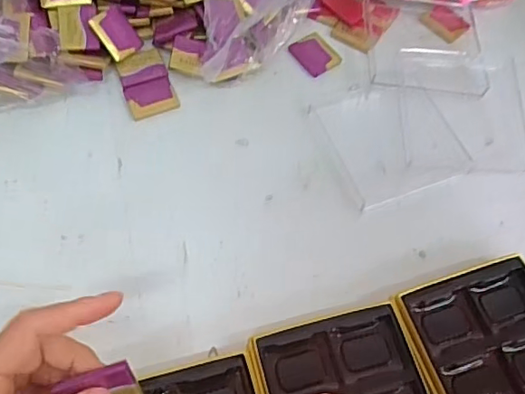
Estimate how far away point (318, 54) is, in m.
0.469
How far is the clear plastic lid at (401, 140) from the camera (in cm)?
43.5
